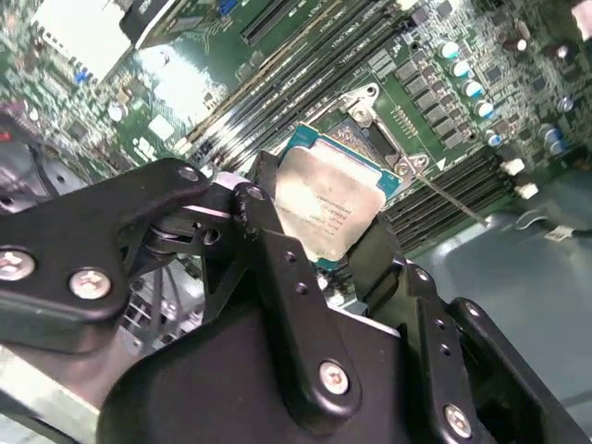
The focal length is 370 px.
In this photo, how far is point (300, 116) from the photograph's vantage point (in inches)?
8.85

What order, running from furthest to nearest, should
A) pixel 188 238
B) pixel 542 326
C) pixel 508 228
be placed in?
pixel 508 228
pixel 542 326
pixel 188 238

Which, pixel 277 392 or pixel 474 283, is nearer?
pixel 277 392

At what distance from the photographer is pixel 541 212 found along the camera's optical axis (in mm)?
226

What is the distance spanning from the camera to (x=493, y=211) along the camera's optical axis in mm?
249

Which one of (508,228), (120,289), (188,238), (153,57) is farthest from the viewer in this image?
(508,228)

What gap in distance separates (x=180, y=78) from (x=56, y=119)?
9.2 centimetres

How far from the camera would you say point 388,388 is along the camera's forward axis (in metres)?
0.075

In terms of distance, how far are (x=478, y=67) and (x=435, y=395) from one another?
0.647 ft

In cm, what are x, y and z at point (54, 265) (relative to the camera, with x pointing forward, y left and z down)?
(5.9, 3.9, 0.7)

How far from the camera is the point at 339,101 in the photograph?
0.715 ft

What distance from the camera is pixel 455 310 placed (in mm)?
112

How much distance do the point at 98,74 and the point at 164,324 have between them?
0.209m

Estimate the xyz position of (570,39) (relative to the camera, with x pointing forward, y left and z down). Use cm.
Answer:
(18.6, -14.2, -9.3)

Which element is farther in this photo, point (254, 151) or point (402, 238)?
point (402, 238)

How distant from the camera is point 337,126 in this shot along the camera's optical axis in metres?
0.226

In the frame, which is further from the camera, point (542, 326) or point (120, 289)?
point (542, 326)

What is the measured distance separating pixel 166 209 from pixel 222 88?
0.494 ft

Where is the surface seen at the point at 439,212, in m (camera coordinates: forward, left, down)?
(0.252, -0.100, -0.005)

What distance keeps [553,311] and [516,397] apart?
4.67 inches

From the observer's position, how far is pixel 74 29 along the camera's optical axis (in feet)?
0.664

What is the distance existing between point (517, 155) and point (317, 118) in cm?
11.9

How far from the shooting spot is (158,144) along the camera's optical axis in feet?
0.795
